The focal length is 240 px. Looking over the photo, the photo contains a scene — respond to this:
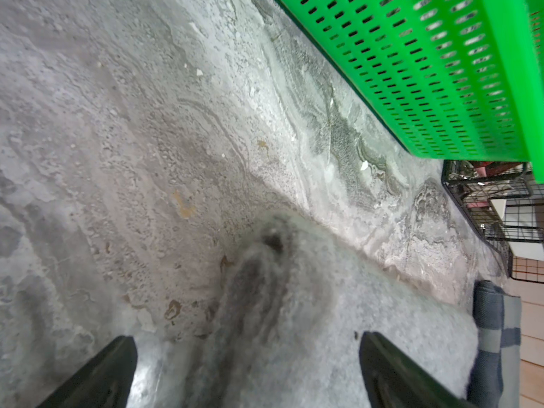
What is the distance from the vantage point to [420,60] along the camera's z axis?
0.149 m

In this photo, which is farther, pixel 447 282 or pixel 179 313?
pixel 447 282

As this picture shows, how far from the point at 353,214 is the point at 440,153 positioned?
10.6 cm

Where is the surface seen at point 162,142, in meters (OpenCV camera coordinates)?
(-0.052, -0.027, 0.108)

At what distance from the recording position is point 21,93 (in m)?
0.077

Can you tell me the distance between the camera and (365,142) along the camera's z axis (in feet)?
0.715

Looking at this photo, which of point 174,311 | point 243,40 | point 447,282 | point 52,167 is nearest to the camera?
point 52,167

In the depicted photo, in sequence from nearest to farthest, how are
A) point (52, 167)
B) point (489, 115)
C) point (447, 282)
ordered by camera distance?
point (52, 167)
point (489, 115)
point (447, 282)

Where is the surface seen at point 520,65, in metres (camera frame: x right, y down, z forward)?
(0.118, -0.062, 0.127)

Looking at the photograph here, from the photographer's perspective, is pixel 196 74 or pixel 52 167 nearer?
pixel 52 167

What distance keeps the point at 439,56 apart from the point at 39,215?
204 mm

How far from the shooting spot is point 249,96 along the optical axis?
0.140m

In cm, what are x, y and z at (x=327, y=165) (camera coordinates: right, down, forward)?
(4.0, -2.7, 18.4)

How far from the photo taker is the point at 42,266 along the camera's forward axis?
7.9 centimetres

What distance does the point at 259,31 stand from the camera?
0.478 feet

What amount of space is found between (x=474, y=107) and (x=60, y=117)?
22.7 cm

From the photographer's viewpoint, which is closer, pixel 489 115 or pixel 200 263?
pixel 200 263

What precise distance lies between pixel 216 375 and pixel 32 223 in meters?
0.101

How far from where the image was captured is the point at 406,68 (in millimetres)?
160

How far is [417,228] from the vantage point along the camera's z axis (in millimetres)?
280

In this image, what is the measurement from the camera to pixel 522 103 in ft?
0.481

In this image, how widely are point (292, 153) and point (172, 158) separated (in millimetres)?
80

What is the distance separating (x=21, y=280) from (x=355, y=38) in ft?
0.654
